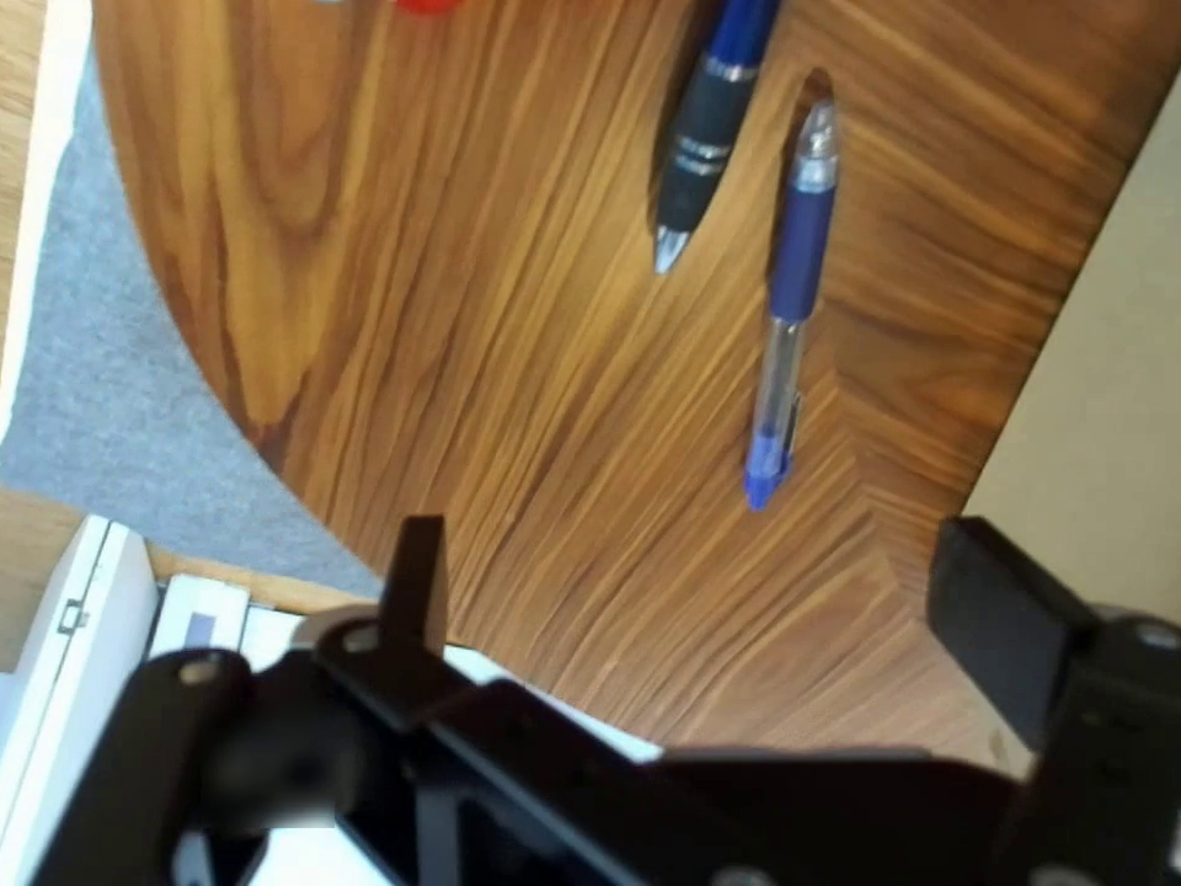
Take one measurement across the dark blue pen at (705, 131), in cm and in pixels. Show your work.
True size ≈ 1.4 cm
Edge pixels: (672, 119), (735, 143)
Size in the image = √((735 - 672)² + (143 - 119)²) = 67 px
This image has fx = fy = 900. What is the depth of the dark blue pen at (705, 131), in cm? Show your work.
Distance from the camera = focal length × true size / size in the image = 900 × 1.4 / 67 = 18.8 cm
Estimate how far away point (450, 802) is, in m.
0.10
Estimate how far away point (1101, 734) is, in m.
0.09
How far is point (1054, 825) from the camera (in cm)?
7.5
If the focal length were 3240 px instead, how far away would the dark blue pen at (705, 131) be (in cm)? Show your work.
Distance from the camera = focal length × true size / size in the image = 3240 × 1.4 / 67 = 67.7 cm
